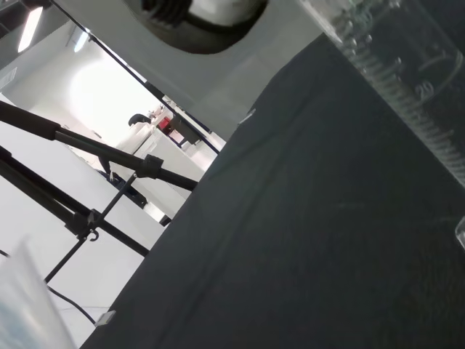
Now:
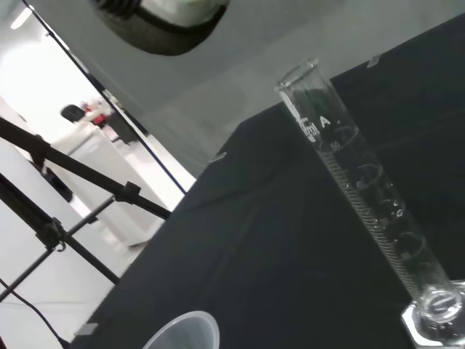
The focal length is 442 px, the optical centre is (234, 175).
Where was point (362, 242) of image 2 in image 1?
[399, 151]
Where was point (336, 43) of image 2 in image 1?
out of view
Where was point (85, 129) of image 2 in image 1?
[142, 129]
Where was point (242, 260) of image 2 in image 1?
[256, 212]
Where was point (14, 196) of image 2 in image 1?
[39, 188]
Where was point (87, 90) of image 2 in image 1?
[151, 98]
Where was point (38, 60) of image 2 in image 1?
[102, 77]
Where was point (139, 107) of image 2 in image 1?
[186, 96]
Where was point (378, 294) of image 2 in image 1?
[422, 211]
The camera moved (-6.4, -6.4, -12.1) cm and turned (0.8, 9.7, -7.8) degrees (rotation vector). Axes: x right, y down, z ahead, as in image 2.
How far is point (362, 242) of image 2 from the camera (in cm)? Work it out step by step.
Match in image 1: (399, 151)
Lens distortion: small
Corrected for the turn = (399, 151) rotated by (-0.8, -9.7, 7.8) degrees = (319, 175)
Parallax in y = 175 - 242 = -67 px
Pixels from centre = 175 - 175 = 0 px
Depth = (focal length * move down - pixels from centre * move ahead) / parallax = (442 * (-6.4) - 0 * (-12.1)) / (-67) = (-2828.8 - 0) / (-67) = -2828.8 / (-67) = 42.2 cm
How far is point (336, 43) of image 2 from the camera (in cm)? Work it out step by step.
Match in image 1: out of view, so can't triangulate
Depth by eye ~ 111.0 cm
